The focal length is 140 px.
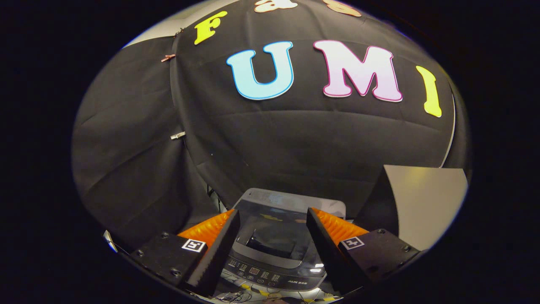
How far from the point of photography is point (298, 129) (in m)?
0.590

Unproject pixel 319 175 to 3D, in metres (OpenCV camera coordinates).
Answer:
(0.235, 0.104, 0.679)

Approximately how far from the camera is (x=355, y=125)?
1.584 ft

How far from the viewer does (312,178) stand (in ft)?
2.323

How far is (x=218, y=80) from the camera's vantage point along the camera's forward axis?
0.573 metres

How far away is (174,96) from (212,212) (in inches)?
48.22

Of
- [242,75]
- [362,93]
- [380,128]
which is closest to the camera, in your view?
[362,93]

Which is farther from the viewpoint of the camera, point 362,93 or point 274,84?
point 274,84

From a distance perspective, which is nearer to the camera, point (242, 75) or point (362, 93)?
point (362, 93)

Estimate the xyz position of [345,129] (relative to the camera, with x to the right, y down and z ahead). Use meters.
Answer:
(0.299, -0.134, 0.510)

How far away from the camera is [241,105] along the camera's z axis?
620 mm

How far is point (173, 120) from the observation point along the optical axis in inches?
28.36

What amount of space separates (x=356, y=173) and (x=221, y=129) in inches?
30.73

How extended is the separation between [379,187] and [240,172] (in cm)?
81.0

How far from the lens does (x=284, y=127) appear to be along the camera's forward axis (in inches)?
23.96

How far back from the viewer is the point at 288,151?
0.671 meters

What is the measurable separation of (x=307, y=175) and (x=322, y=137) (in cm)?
25.5
